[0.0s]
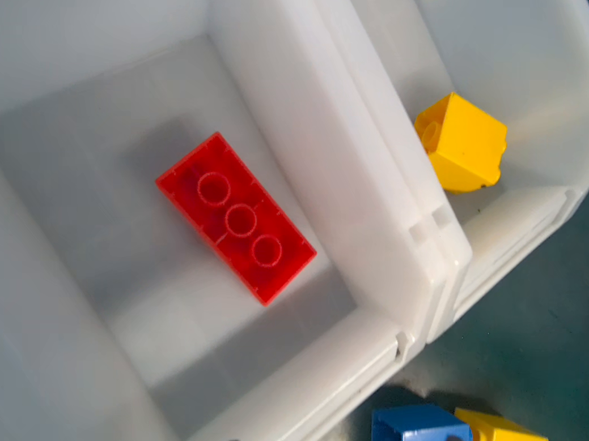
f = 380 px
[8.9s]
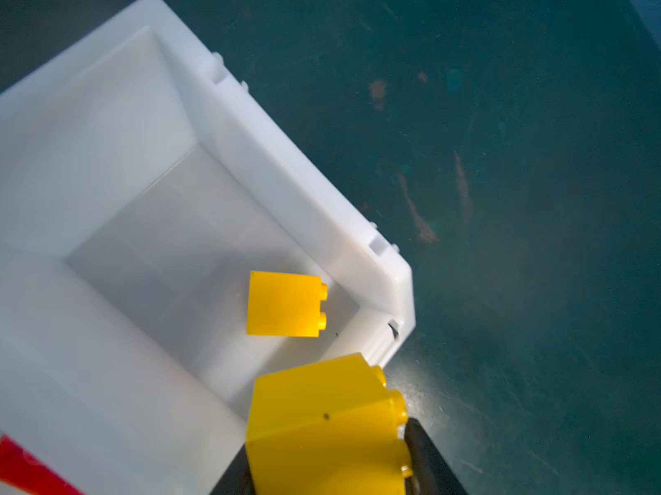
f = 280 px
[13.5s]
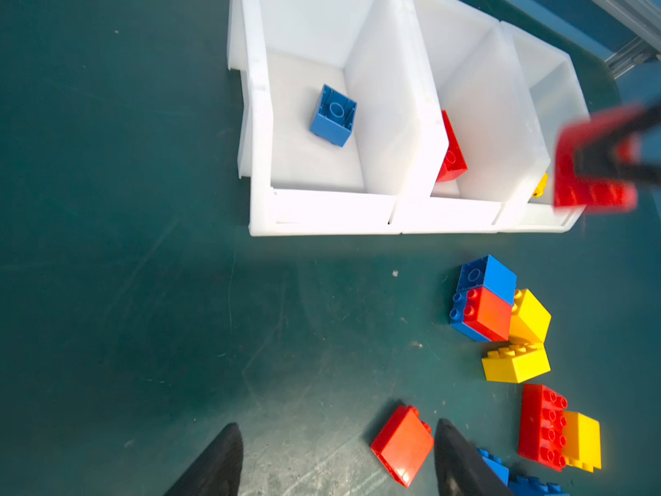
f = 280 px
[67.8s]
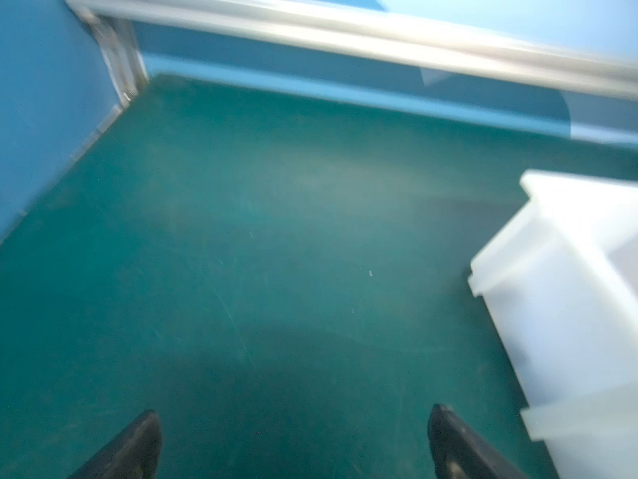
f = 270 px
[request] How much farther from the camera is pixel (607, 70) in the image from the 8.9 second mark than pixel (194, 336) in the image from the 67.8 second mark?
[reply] 103 mm
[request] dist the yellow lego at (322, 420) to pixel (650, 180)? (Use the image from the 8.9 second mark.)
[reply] about 371 mm
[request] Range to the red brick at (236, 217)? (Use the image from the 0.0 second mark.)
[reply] about 163 mm
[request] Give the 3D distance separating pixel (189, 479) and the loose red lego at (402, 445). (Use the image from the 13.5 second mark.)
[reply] about 172 mm
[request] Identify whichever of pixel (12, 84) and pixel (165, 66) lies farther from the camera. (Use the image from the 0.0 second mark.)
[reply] pixel (165, 66)
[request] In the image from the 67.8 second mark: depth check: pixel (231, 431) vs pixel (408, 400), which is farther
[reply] pixel (408, 400)
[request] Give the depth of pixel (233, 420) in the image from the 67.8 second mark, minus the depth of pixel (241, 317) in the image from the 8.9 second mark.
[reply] -38 mm
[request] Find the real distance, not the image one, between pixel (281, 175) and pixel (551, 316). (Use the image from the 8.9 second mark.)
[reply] about 240 mm
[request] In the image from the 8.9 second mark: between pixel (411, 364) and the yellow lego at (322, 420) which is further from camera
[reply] pixel (411, 364)
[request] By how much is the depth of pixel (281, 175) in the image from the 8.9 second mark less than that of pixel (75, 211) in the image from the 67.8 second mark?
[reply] 76 mm
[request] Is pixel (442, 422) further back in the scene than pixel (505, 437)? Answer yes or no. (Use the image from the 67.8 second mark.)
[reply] no
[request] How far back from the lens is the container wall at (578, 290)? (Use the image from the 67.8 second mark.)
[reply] about 144 mm
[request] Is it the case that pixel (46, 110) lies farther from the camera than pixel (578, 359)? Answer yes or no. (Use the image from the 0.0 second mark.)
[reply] no
